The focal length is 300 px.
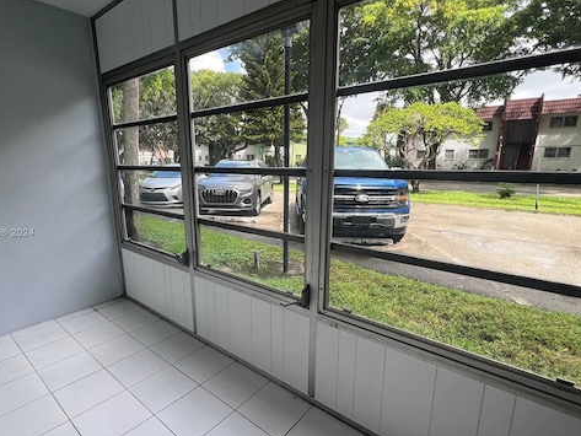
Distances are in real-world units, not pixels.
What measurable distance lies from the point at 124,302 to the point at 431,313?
296cm

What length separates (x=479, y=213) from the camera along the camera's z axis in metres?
1.42

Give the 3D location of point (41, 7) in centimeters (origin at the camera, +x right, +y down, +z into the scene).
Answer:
(-209, -174, 242)

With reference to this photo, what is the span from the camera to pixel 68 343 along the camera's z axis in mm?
2317

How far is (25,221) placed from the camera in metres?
2.42

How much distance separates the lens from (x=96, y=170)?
285 cm

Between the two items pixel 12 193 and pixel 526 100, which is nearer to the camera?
pixel 526 100

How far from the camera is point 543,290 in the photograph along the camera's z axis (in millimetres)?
1168

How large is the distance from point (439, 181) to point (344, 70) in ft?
2.33

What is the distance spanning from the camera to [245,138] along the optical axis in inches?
82.0

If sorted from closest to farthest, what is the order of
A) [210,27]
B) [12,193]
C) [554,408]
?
[554,408]
[210,27]
[12,193]

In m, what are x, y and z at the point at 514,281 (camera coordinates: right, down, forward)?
(0.86, 0.26, 1.21)

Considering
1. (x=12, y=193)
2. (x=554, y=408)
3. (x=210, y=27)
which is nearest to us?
(x=554, y=408)

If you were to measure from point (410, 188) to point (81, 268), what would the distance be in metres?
3.07

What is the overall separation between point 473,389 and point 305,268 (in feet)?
3.05

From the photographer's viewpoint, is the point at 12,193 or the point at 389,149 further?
the point at 12,193

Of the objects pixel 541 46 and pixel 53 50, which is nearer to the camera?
pixel 541 46

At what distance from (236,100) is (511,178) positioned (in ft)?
5.22

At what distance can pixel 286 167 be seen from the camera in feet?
5.83

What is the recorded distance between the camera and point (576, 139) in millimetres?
1126

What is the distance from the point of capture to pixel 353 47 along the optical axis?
154 cm

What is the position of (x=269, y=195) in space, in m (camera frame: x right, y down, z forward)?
(-0.15, -0.14, 2.00)

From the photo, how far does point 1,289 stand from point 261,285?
7.64 feet
